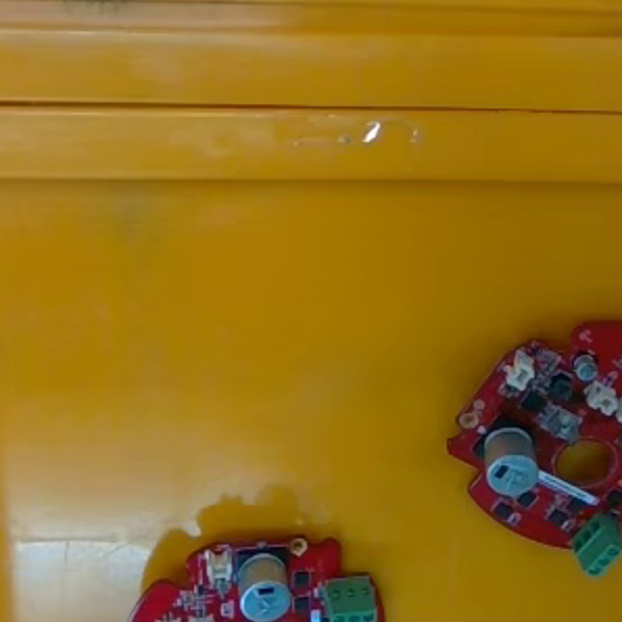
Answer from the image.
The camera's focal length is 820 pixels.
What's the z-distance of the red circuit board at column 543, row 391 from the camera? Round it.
Roughly 10 in

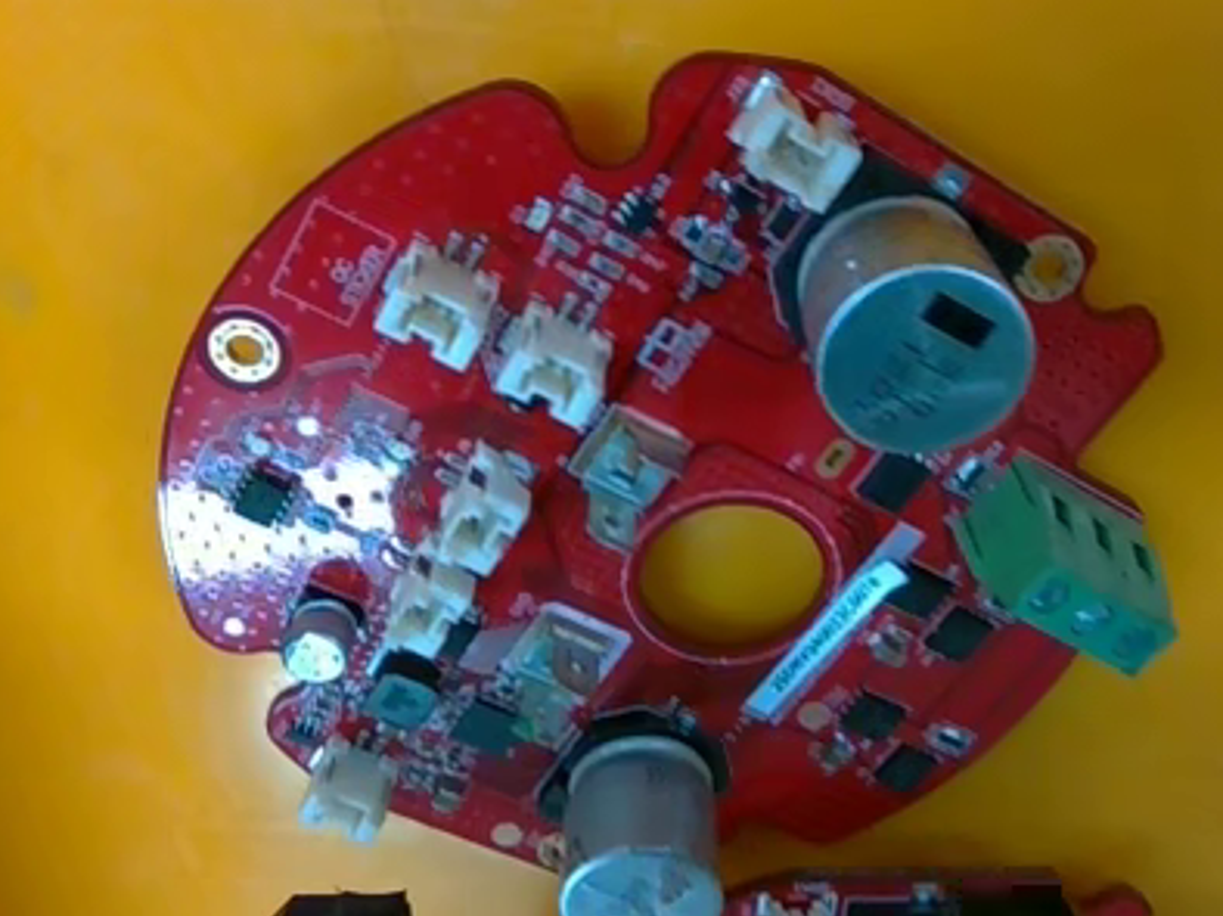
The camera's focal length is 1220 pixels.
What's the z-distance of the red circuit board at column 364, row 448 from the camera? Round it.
Roughly 4 in

